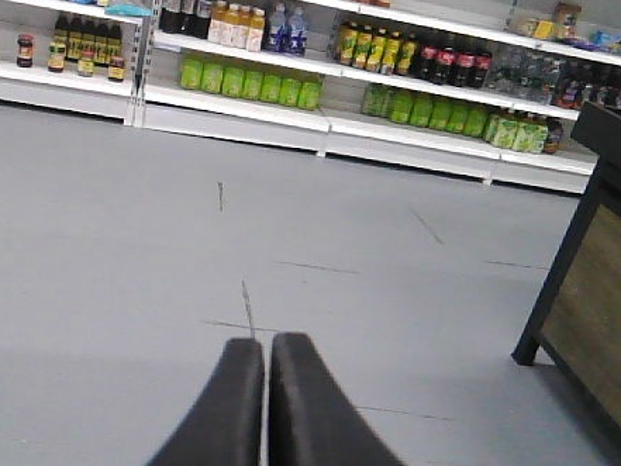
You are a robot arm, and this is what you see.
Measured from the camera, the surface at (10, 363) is 150.7 cm away.
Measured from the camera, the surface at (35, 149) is 260.7 cm away.
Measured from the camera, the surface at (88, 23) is 320.6 cm away.
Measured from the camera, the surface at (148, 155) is 284.4 cm away.
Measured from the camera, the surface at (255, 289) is 206.5 cm away.
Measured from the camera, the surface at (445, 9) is 358.2 cm away.
